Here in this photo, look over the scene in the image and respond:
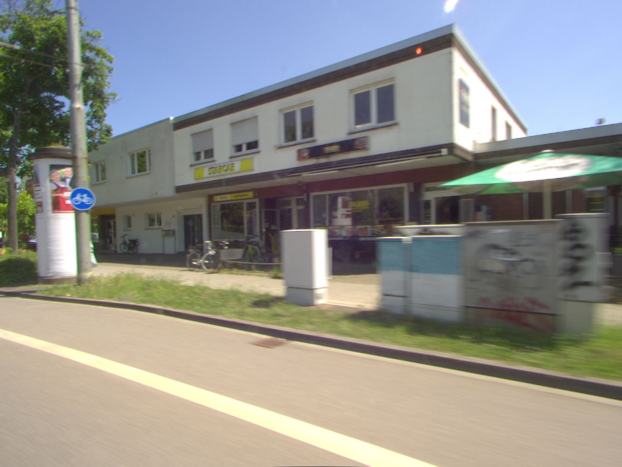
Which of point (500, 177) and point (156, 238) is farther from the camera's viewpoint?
point (156, 238)

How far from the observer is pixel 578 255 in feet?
14.4

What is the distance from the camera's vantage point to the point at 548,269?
463 cm

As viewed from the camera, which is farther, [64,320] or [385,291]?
[64,320]

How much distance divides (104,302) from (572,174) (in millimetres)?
10496

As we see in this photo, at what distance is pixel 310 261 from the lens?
7278 mm

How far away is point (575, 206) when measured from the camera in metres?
12.0

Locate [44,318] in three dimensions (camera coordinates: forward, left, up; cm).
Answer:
(749, 519, -159)

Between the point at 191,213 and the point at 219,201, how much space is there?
306 cm

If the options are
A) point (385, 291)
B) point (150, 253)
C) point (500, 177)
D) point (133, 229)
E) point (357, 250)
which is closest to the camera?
point (385, 291)

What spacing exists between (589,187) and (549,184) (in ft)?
6.84

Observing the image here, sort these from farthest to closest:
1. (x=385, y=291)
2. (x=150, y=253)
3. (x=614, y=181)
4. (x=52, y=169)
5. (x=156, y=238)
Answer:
(x=156, y=238) → (x=150, y=253) → (x=52, y=169) → (x=614, y=181) → (x=385, y=291)

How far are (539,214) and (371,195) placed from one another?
912 cm

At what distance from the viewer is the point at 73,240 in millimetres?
12178

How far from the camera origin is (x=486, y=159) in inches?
492

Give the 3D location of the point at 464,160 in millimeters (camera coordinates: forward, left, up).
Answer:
(12147, -4909, 2242)

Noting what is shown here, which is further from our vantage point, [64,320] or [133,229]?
[133,229]

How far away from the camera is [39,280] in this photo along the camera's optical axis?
39.5 ft

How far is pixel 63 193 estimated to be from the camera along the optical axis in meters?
12.0

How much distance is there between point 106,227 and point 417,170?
970 inches

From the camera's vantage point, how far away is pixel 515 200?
13008 mm

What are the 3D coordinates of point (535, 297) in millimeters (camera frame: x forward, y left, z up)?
(4714, -2814, -775)

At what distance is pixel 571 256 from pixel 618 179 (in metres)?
7.35
